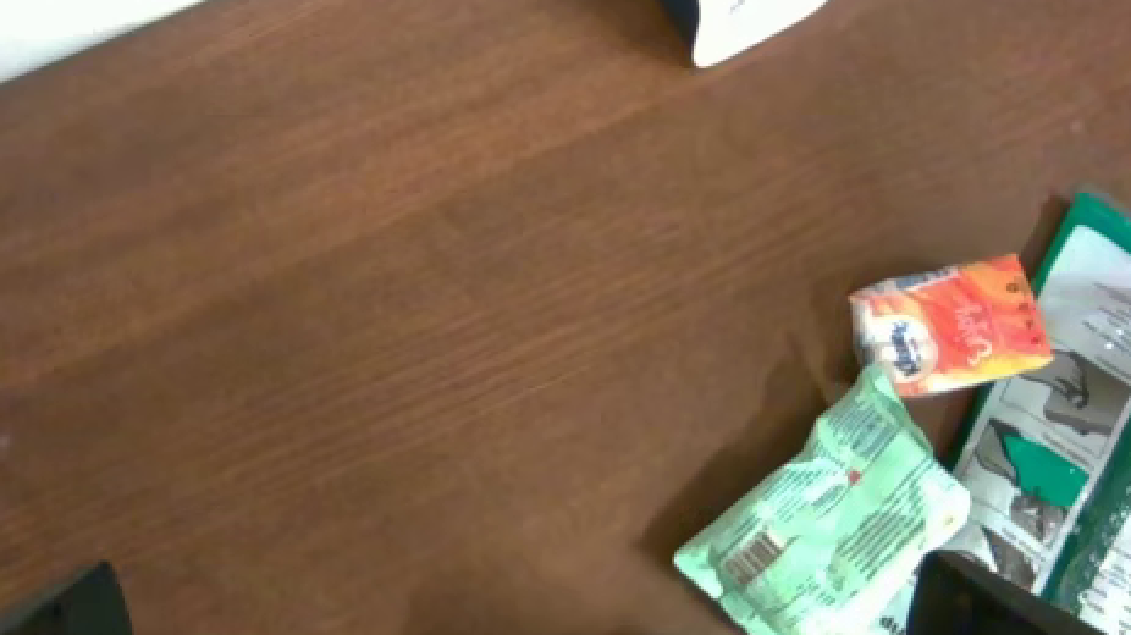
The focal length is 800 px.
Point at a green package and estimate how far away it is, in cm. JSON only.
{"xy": [802, 560], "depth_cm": 34.0}
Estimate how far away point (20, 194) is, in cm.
39.1
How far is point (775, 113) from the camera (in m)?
0.41
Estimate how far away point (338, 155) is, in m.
0.40
